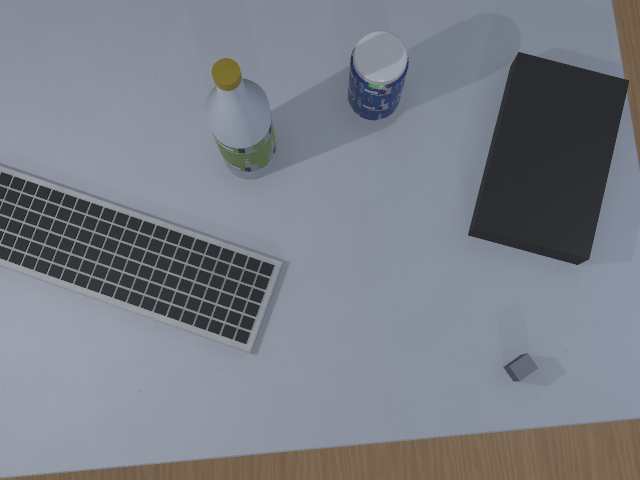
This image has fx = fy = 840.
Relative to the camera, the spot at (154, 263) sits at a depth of 44.5 inches.
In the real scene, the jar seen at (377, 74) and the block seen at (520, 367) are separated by 16.3 inches, point to point.
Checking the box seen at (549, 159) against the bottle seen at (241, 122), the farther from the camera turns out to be the box.
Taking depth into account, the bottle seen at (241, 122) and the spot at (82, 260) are 13.0 inches apart.
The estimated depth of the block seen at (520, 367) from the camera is 42.7 inches.
